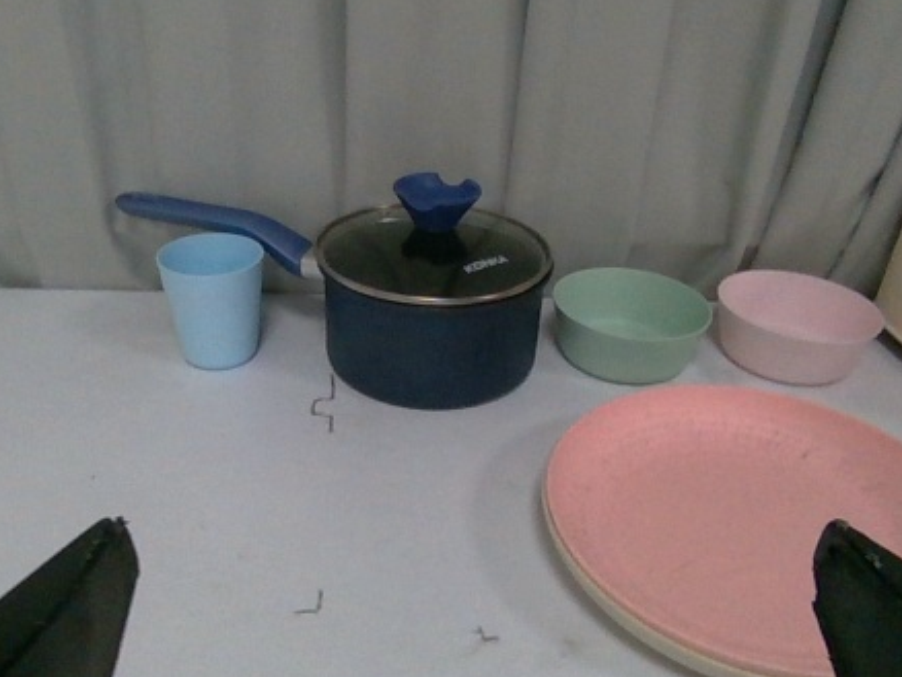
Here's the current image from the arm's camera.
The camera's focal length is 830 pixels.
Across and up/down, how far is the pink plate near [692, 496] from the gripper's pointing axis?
Right 17.5 cm, then down 24.7 cm.
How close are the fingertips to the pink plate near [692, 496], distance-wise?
About 42.6 cm.
